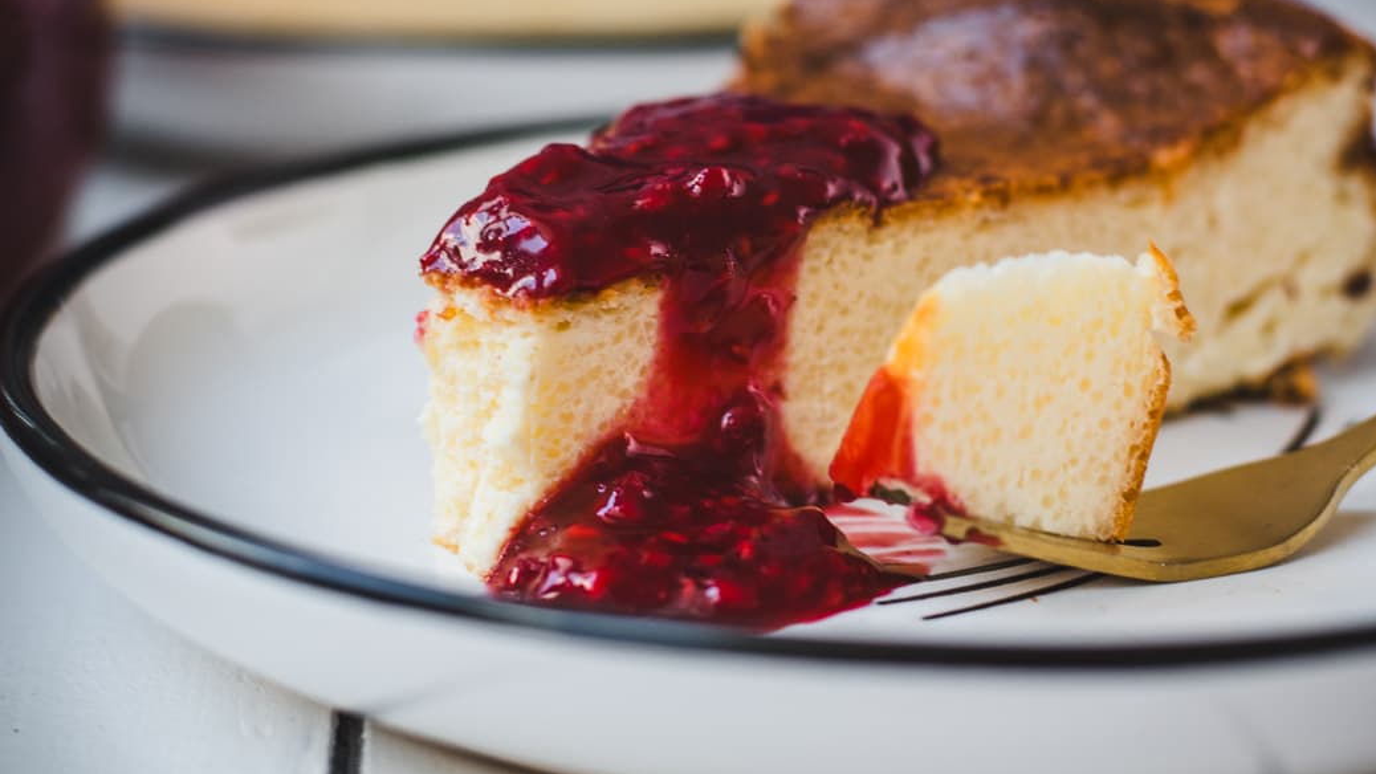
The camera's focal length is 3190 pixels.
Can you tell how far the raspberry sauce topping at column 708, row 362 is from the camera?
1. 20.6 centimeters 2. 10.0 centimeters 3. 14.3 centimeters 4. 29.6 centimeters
4

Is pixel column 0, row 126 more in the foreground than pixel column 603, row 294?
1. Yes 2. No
2

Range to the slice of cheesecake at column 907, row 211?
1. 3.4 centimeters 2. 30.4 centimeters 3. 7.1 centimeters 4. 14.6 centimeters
2

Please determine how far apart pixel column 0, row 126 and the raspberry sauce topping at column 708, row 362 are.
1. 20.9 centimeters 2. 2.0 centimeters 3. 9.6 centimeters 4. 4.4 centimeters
3

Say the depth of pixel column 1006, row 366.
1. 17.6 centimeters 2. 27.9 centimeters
2

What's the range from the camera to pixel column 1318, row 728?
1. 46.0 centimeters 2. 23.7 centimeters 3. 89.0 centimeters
2

